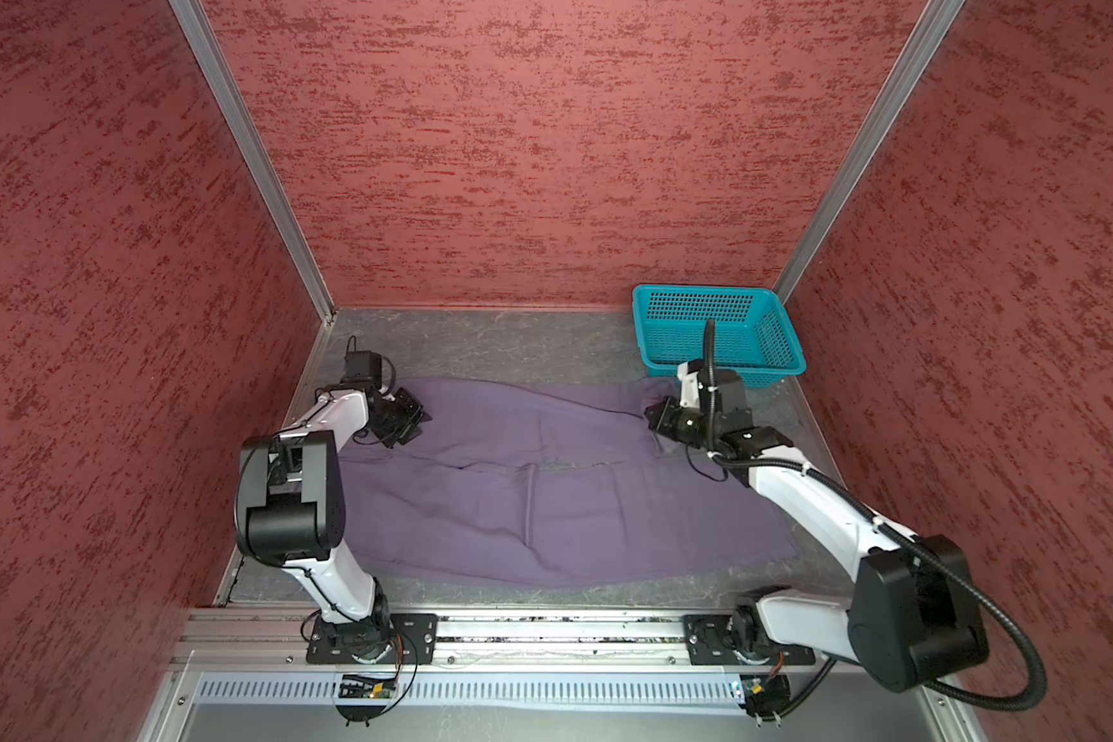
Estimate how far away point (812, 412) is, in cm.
110.1
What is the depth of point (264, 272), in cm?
99.1
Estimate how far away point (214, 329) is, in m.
0.83
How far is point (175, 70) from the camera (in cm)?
74.0
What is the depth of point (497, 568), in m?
0.82
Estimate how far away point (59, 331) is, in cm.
55.6
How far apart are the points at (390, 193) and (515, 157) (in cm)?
28.5
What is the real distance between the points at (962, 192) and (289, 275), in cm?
130.3
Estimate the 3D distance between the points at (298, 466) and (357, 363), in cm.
28.6
